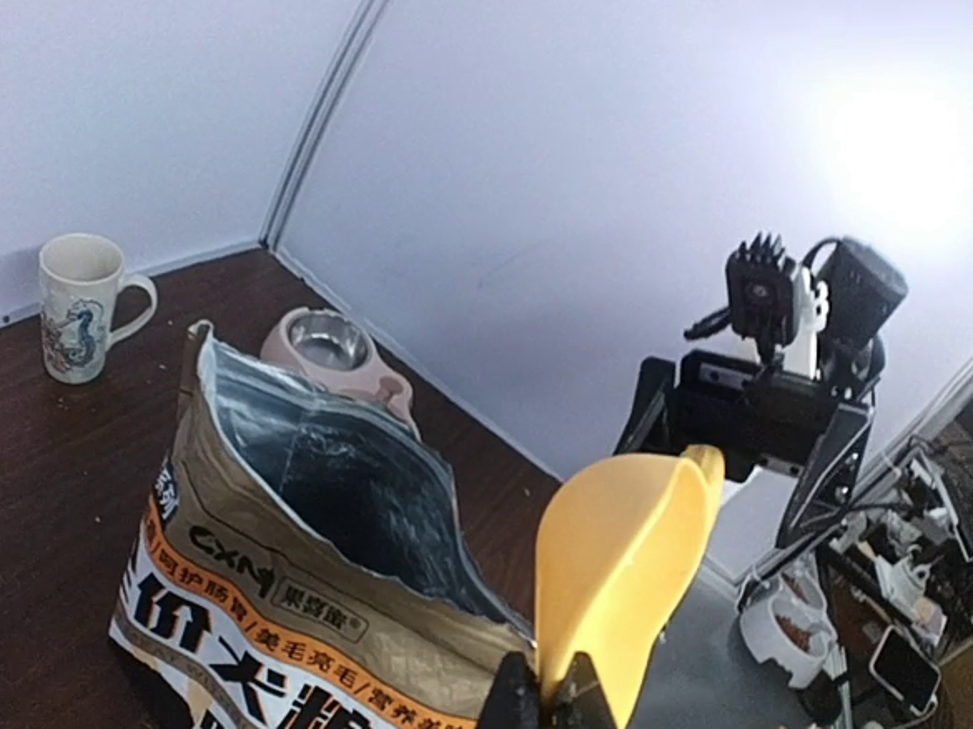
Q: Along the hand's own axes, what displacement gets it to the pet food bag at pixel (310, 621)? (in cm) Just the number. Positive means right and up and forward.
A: [-9.4, -8.0, 7.8]
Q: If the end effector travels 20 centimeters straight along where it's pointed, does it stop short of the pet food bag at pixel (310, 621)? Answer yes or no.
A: no
